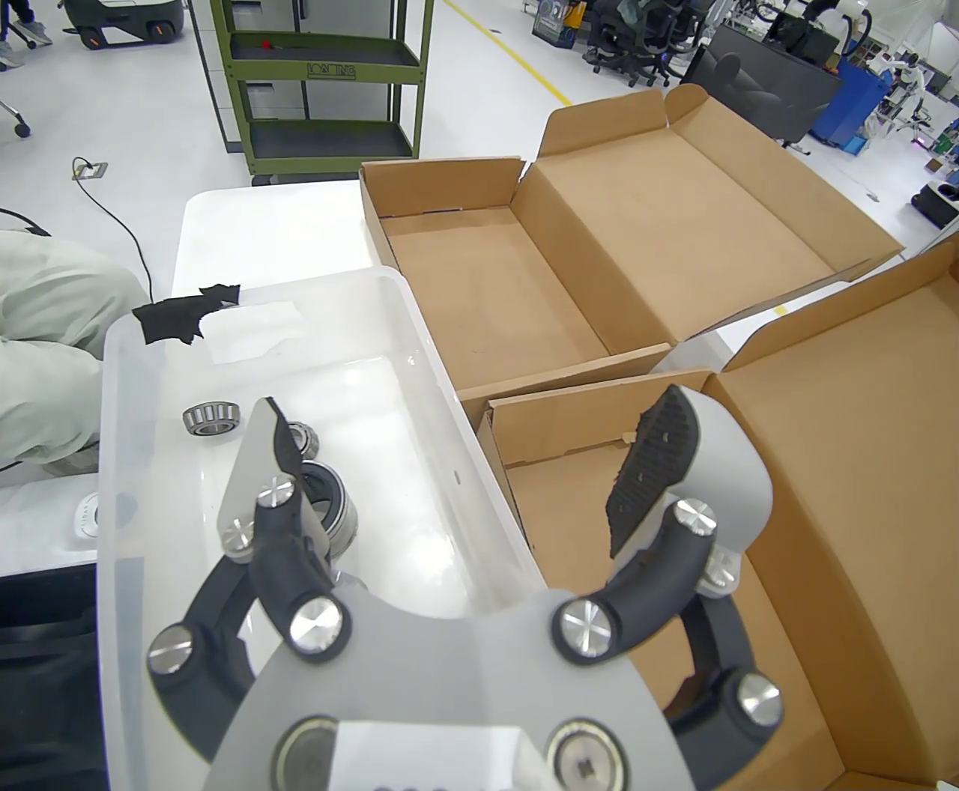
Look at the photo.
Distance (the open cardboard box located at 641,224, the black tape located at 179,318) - 43.2 cm
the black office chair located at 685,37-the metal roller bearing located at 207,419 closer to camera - the metal roller bearing
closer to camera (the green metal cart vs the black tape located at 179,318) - the black tape
